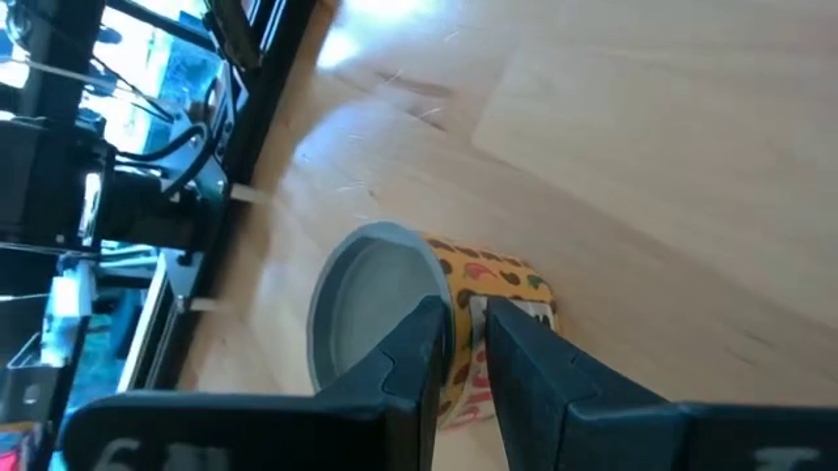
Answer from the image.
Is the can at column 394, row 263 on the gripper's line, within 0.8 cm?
Nope

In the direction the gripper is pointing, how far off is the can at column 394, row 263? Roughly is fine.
2 cm

